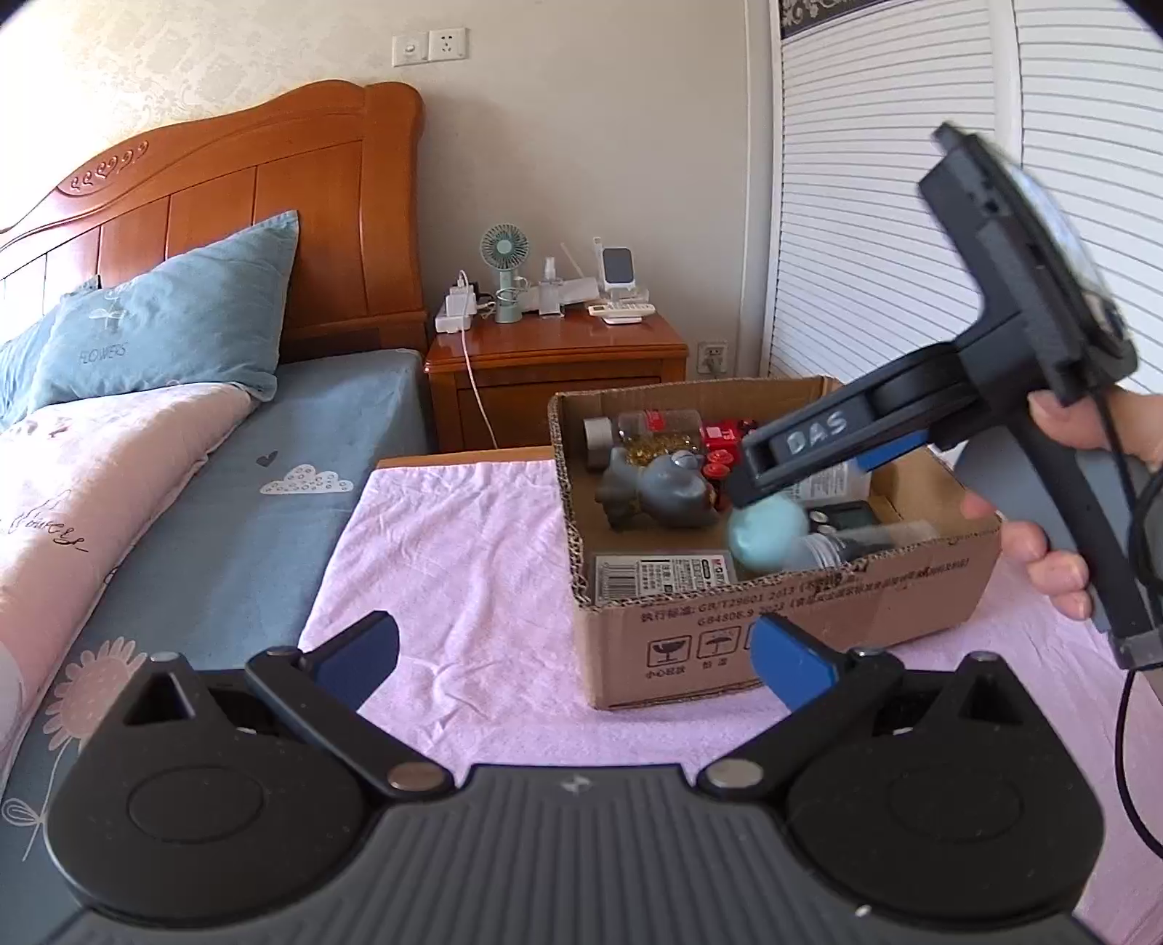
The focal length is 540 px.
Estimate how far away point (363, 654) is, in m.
0.114
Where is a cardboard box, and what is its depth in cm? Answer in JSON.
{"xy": [890, 598], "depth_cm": 23.9}
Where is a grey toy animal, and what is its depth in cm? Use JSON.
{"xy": [668, 490], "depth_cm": 31.9}
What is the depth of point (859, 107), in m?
0.699
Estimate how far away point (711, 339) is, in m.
1.346
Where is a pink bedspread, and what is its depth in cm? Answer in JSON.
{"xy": [454, 549], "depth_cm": 36.9}
